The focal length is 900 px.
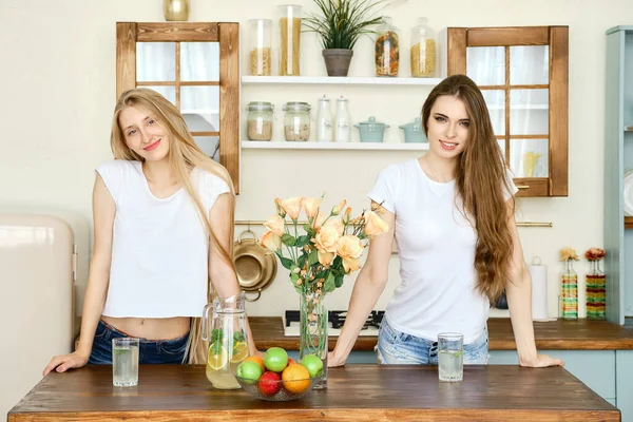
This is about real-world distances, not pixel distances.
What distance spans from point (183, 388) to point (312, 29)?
2.20 m

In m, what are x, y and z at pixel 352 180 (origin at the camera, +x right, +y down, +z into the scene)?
(0.17, -0.14, 4.09)

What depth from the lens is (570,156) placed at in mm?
4090

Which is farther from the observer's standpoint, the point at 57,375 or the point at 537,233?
the point at 537,233

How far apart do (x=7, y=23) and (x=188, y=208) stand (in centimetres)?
181

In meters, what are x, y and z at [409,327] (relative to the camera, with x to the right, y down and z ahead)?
(0.28, 0.34, 2.65)

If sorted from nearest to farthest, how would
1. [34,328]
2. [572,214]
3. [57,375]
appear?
[57,375]
[34,328]
[572,214]

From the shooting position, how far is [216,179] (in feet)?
8.80

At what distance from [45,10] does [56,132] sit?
540 millimetres

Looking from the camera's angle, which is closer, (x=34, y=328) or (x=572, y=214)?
(x=34, y=328)

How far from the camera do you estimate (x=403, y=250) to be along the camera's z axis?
268 cm

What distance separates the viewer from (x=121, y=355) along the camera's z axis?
223cm

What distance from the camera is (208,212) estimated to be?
8.79 ft

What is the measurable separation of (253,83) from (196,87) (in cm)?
32

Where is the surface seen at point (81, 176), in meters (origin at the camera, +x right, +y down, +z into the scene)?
(-1.05, -0.15, 4.01)

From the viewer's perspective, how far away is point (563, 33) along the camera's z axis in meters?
3.85

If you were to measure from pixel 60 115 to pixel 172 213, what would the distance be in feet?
5.18

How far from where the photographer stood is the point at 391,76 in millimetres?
3941

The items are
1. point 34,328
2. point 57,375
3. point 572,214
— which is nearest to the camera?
point 57,375

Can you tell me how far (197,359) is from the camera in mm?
2764

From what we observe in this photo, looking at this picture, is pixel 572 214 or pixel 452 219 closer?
pixel 452 219

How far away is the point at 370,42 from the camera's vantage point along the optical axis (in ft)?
13.3

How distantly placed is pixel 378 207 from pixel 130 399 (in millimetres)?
780
